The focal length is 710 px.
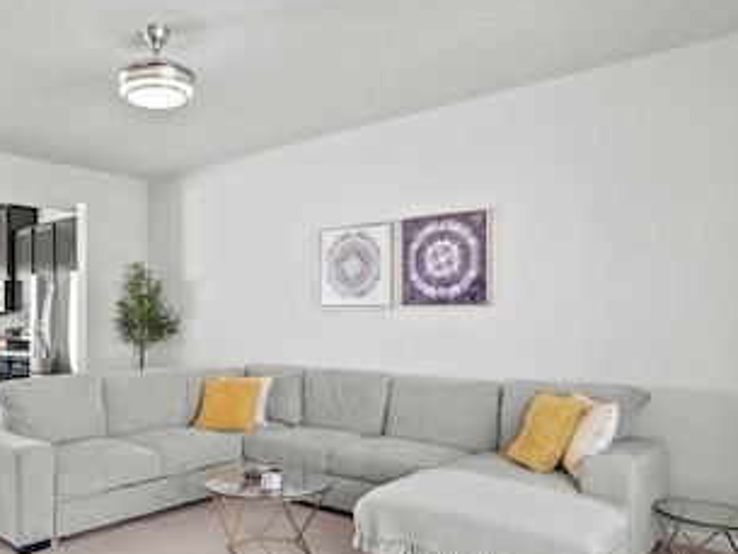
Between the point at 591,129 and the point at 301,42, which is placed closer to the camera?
the point at 301,42

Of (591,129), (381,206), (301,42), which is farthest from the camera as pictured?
(381,206)

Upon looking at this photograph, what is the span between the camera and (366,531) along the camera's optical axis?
3150 millimetres

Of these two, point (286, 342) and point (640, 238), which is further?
point (286, 342)

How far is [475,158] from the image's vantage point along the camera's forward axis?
467cm

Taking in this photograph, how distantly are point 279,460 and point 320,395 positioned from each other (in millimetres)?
670

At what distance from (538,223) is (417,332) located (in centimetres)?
105

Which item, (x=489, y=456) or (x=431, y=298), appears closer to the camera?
(x=489, y=456)

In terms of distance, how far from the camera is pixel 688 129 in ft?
13.1

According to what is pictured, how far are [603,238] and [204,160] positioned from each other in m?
3.24

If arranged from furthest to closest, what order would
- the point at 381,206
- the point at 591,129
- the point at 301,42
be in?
the point at 381,206 > the point at 591,129 > the point at 301,42

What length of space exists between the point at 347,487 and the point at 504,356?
4.12 feet

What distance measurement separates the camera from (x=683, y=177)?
157 inches

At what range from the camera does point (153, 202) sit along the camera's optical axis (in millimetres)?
6460

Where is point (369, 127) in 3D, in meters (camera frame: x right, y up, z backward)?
(-0.04, 1.05, -5.15)

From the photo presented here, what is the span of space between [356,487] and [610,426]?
1.38 m

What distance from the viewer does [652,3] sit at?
3.44 metres

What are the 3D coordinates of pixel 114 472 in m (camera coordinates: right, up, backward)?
(-1.40, -1.08, -3.67)

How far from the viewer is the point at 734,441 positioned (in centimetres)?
381

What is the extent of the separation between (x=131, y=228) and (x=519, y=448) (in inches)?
163

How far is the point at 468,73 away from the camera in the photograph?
4.20m

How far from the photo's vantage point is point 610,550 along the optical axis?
116 inches

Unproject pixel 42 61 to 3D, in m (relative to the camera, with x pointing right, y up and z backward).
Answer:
(-1.70, 1.12, -3.50)
